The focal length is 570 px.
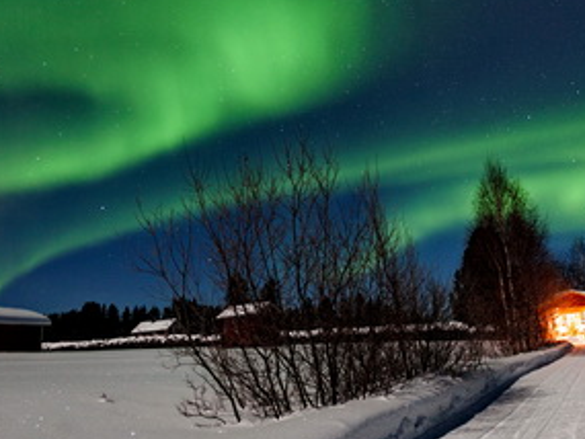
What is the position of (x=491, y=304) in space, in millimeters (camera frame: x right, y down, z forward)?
(7836, 3265, 20886)

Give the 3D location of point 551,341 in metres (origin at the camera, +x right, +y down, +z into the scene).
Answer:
(17.58, 8.15, 35.98)

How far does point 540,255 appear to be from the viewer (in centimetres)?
2892

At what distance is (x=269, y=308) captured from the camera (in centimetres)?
823

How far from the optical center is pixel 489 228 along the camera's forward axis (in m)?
28.4

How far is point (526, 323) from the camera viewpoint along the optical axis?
25.9 metres

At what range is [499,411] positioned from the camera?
27.4 ft

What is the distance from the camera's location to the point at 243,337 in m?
8.08

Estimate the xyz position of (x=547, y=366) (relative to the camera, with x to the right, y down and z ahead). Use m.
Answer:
(9.40, 5.31, 19.61)

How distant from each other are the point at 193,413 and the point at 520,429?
453cm

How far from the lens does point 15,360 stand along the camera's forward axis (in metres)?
33.2

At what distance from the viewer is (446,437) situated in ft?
21.1

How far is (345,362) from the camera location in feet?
28.0
